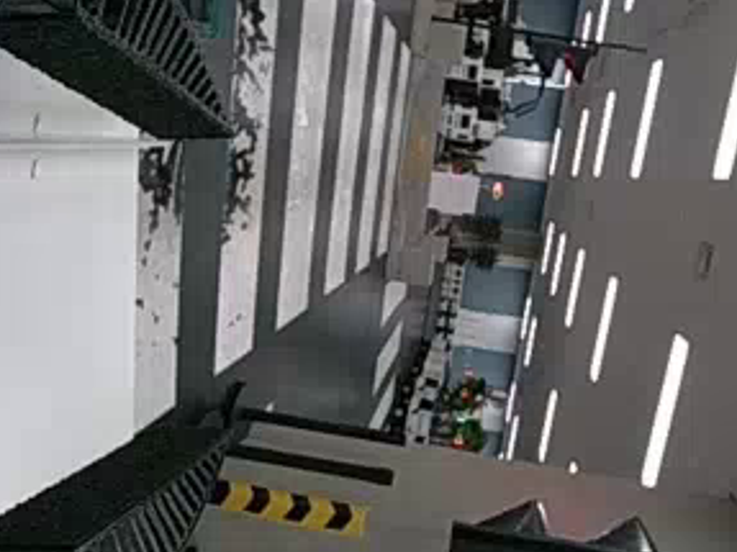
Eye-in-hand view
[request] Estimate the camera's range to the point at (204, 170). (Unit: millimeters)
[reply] ~2287 millimeters
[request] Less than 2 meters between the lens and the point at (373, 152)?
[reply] No
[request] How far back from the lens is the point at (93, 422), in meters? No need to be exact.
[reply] ~0.62 meters
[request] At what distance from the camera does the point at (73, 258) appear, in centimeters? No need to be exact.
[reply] ~56 centimeters
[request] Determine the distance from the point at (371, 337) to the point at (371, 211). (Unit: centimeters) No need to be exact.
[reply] ~175 centimeters
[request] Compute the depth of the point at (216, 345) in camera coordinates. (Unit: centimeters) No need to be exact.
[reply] ~265 centimeters
